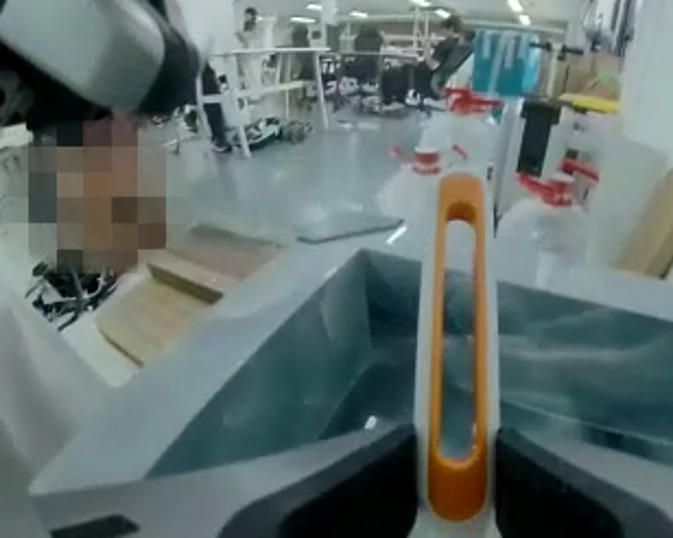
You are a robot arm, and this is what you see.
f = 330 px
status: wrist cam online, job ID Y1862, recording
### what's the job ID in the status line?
Y1862

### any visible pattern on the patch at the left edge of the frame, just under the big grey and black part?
Yes, it's covered by a blocky pixelated mosaic in browns, pinks and greys.

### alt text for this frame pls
Gripper holding slotted orange-and-white piece over grey bin

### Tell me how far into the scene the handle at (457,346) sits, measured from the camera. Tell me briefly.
0.239 meters.

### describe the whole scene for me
A gripper holds an upright white and orange piece with a long slot, over a grey, open-topped bin or basin. Behind it are translucent containers with red tops on a shiny grey floor. Further back, people are around white tables in a bright indoor workspace.

